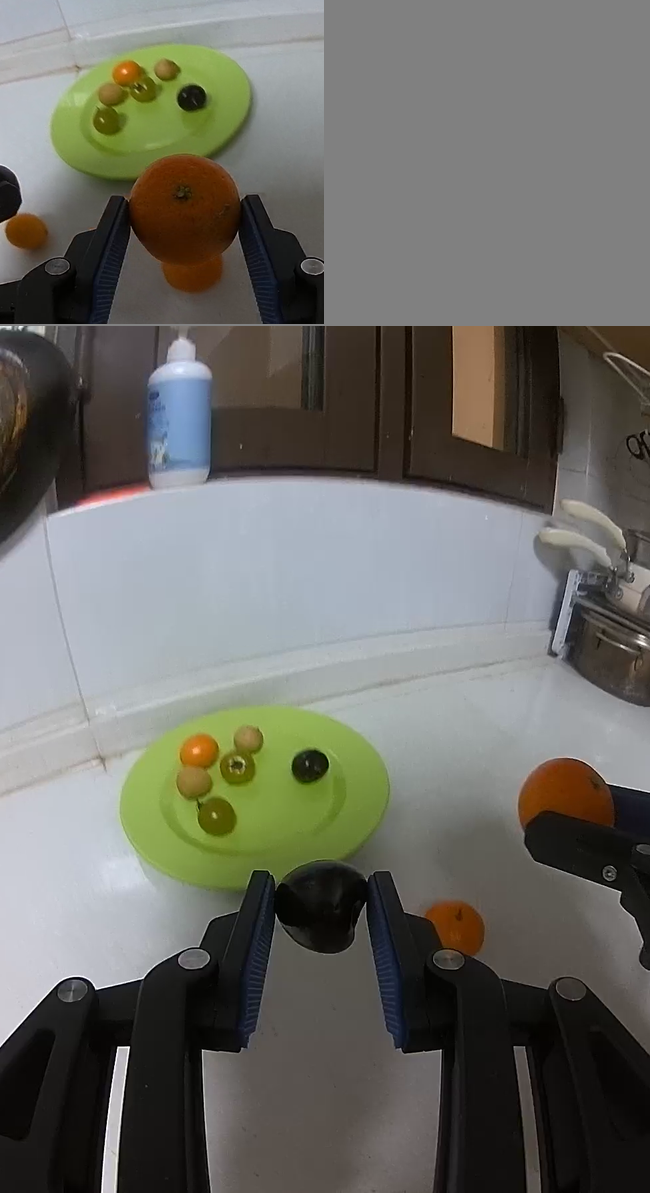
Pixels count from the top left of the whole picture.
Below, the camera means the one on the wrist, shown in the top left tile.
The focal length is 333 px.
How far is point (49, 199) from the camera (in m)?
0.292
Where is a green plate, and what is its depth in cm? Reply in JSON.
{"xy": [222, 121], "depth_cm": 31.2}
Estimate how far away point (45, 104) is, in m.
0.420
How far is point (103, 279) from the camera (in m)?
0.078
